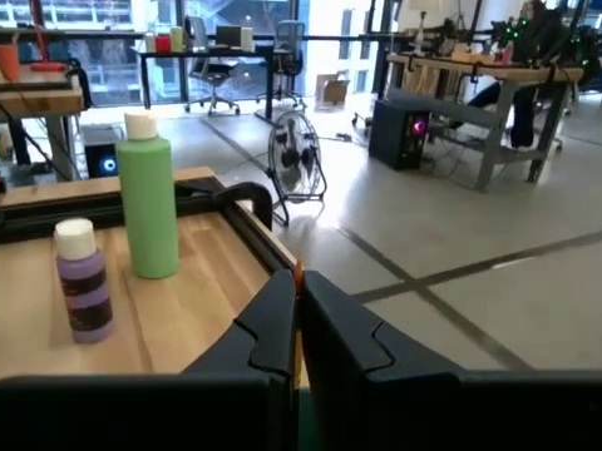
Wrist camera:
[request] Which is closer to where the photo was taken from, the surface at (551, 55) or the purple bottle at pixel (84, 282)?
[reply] the purple bottle at pixel (84, 282)
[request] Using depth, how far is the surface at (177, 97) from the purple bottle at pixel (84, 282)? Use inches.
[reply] ~191 inches
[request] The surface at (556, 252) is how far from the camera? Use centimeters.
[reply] ~232 centimeters
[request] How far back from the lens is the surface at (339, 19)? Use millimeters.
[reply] ~5003 millimeters
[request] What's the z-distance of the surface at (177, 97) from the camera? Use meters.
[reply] ~4.70 meters
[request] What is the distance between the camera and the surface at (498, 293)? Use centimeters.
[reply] ~193 centimeters
